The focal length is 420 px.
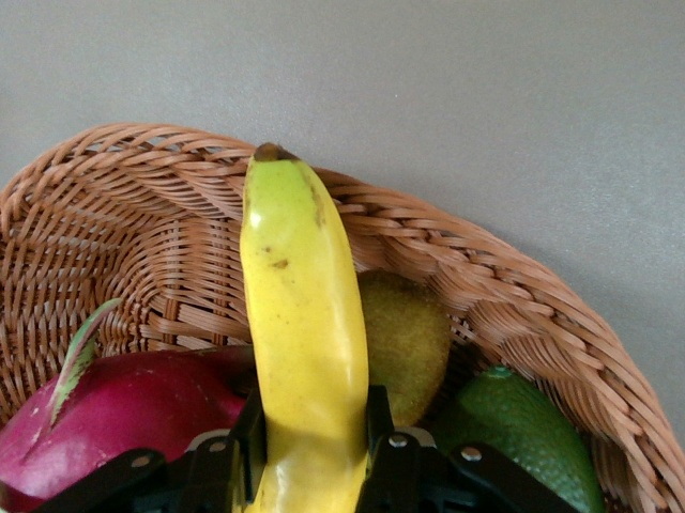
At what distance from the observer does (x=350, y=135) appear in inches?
8.43

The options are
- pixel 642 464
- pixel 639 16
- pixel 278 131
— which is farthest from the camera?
pixel 278 131

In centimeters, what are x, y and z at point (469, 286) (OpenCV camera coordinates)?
(4.6, 1.1, 15.2)

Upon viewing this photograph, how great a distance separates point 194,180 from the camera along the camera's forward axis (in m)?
0.187

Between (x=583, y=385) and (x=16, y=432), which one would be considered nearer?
(x=583, y=385)

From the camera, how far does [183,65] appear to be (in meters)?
0.239

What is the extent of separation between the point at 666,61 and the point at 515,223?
8.8 cm

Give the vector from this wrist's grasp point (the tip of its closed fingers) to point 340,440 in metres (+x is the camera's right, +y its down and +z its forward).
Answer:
(0.009, 0.001, -0.027)

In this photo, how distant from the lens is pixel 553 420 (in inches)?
5.72

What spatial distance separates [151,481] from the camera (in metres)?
0.104

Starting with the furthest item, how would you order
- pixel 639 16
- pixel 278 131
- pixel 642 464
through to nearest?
pixel 278 131 > pixel 639 16 > pixel 642 464

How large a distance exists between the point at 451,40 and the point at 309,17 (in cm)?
7.4

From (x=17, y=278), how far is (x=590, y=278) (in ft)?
0.971

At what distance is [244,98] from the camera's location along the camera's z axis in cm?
23.0

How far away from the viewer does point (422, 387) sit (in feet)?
0.539

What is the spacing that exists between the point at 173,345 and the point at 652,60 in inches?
11.05

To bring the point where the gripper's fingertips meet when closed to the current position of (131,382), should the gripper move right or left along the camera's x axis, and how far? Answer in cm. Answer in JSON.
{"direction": "left", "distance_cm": 8.5}

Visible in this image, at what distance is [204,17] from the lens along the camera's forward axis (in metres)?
0.231

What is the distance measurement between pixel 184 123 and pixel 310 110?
80 mm

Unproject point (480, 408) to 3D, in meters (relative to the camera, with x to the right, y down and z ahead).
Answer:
(0.050, 0.056, 0.152)

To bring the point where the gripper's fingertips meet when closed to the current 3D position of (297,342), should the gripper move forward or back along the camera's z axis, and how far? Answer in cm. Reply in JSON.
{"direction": "back", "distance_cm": 3.3}

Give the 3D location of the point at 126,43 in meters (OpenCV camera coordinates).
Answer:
(-0.132, -0.131, 0.249)

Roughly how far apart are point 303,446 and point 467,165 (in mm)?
144

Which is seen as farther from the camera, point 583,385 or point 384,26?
point 384,26

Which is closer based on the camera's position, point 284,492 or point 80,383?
point 284,492

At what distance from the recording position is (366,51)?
20.7 centimetres

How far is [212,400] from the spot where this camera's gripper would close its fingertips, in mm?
63
